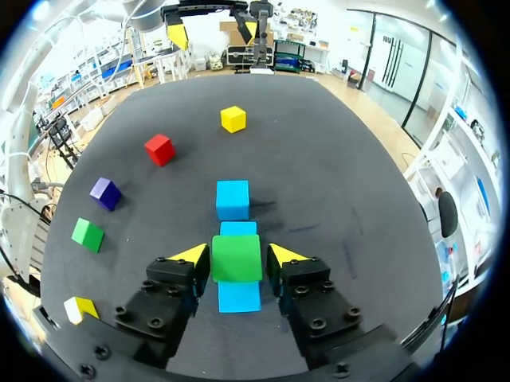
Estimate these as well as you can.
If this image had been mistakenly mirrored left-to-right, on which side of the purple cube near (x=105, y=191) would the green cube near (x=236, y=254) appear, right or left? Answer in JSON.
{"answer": "left"}
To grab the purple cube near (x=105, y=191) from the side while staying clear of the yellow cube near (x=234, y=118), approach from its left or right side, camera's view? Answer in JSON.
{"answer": "left"}
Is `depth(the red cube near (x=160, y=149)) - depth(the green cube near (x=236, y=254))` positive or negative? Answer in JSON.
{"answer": "positive"}
